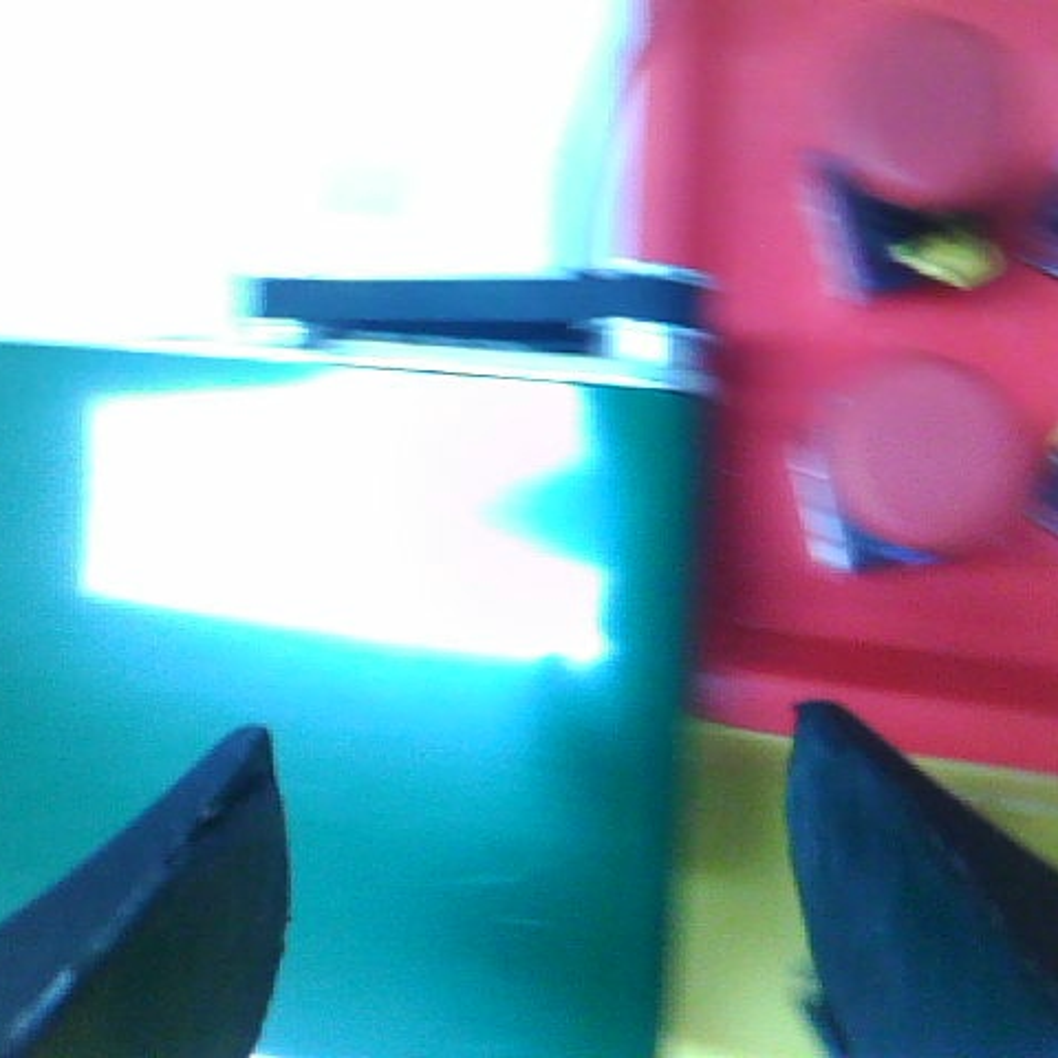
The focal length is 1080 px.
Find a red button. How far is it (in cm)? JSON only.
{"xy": [931, 452], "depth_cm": 21.3}
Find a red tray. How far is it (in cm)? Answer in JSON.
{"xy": [1019, 655], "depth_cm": 27.8}
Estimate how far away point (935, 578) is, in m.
0.28
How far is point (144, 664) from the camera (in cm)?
24.1
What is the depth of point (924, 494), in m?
0.21
